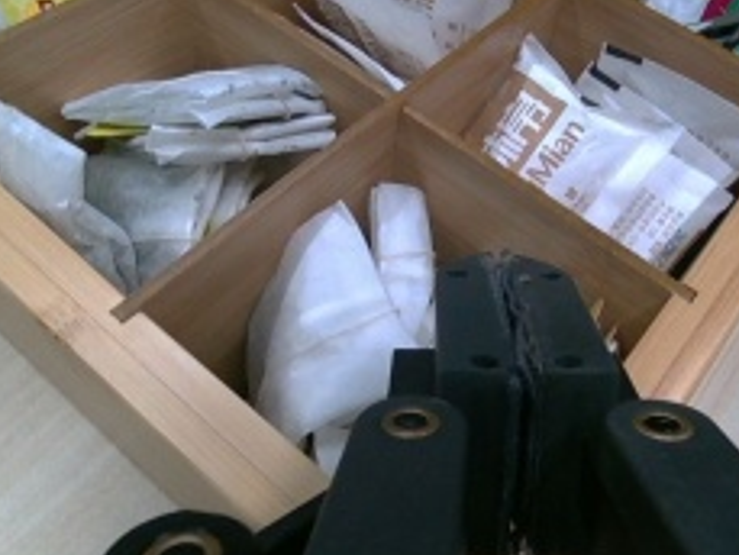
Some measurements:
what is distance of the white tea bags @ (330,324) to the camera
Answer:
about 0.132 metres
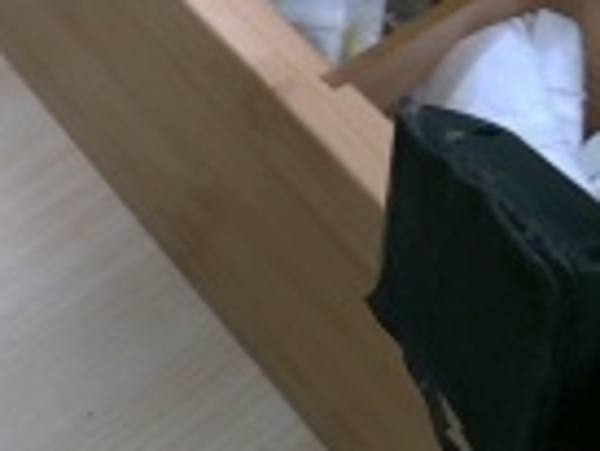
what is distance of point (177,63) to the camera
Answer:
about 0.172 metres
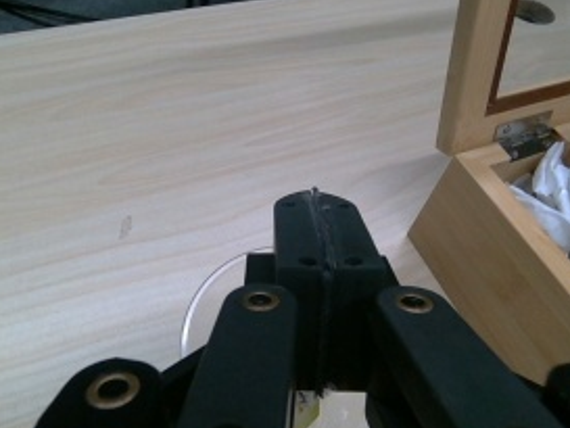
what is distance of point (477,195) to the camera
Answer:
about 0.222 metres
